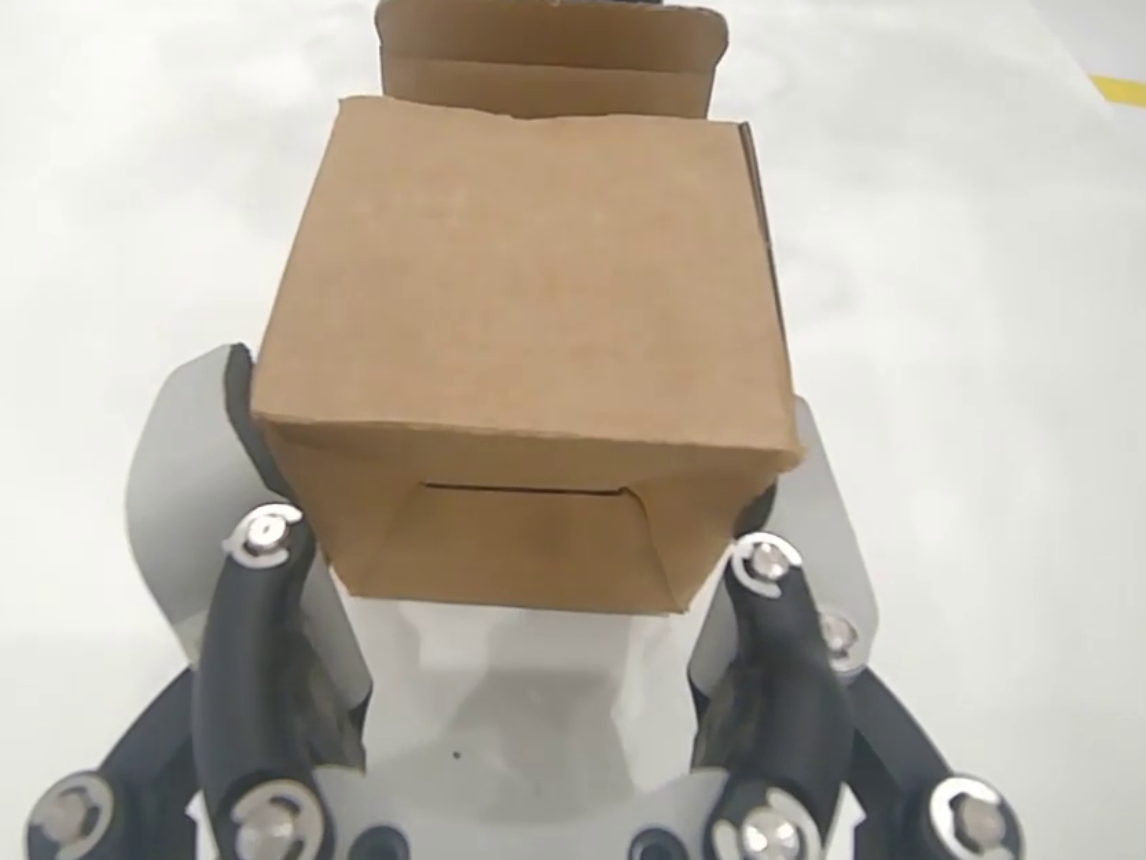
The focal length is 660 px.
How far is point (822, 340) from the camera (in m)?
0.213
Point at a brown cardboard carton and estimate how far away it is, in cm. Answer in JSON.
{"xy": [525, 280], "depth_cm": 10.6}
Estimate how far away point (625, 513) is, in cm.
10.9
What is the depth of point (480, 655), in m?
0.153
